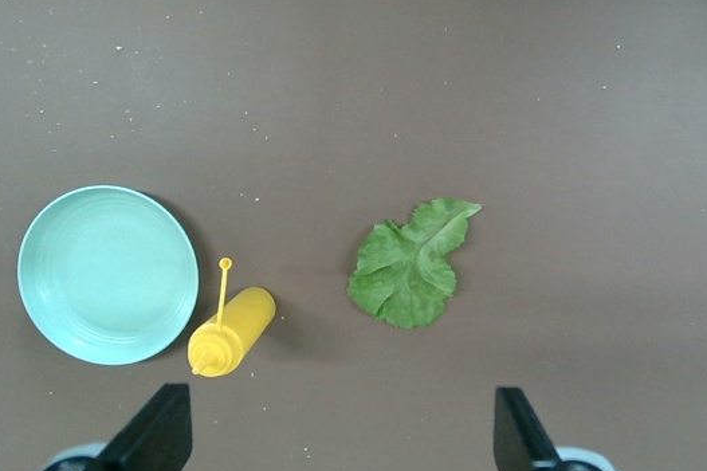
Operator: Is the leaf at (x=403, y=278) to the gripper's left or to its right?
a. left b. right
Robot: b
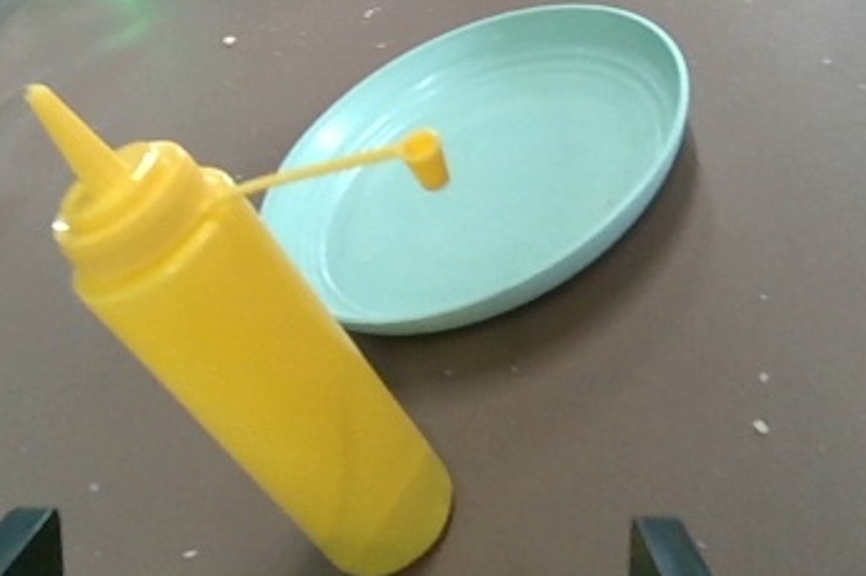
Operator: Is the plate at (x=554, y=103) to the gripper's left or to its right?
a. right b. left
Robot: a
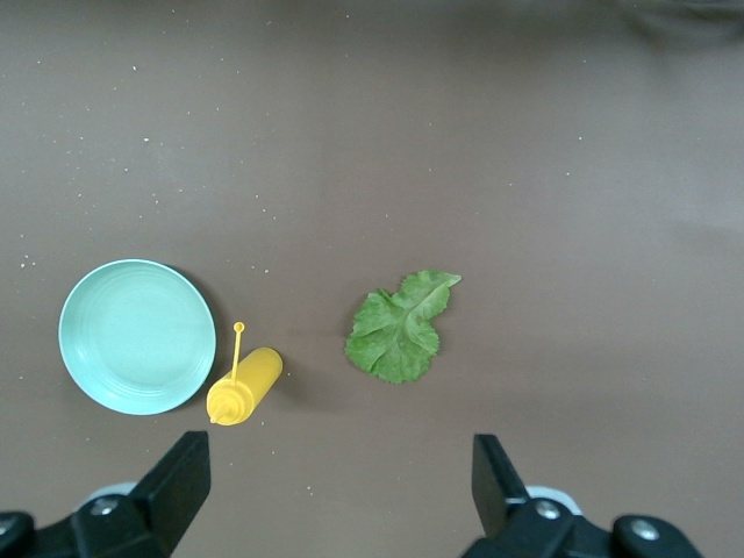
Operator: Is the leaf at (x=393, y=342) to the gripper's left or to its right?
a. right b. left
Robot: a
